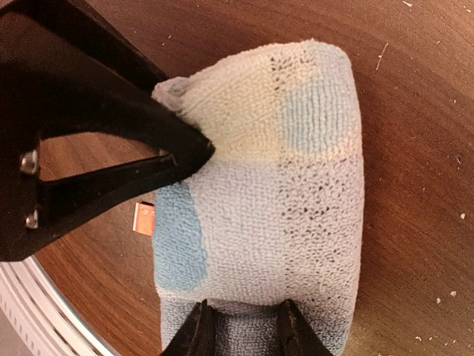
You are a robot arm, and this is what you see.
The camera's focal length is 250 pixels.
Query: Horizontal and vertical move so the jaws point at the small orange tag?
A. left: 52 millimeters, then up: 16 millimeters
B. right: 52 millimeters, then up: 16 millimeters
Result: A
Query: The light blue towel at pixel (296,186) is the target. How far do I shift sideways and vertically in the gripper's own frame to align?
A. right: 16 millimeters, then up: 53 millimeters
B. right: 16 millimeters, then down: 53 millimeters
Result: A
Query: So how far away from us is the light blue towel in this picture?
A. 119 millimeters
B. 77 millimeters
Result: B
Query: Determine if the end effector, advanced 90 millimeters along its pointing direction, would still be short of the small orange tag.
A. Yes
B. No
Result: B
